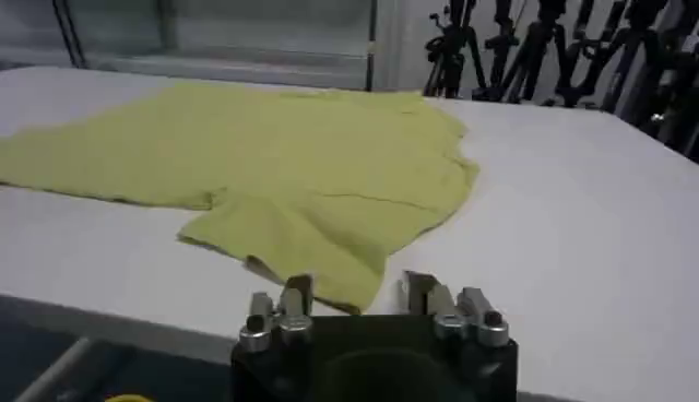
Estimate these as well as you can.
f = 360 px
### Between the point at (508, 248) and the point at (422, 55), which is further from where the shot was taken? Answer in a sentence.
Looking at the point at (422, 55) and the point at (508, 248), the one further back is the point at (422, 55).

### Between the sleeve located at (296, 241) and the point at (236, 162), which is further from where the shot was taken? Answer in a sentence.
Looking at the point at (236, 162) and the sleeve located at (296, 241), the one further back is the point at (236, 162).

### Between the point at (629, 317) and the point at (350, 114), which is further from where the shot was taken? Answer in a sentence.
Looking at the point at (350, 114) and the point at (629, 317), the one further back is the point at (350, 114).

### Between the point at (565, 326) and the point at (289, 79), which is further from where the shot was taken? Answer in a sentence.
Looking at the point at (289, 79) and the point at (565, 326), the one further back is the point at (289, 79).

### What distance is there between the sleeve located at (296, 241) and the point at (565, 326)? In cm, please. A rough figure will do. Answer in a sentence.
The distance separating the sleeve located at (296, 241) and the point at (565, 326) is roughly 19 cm.

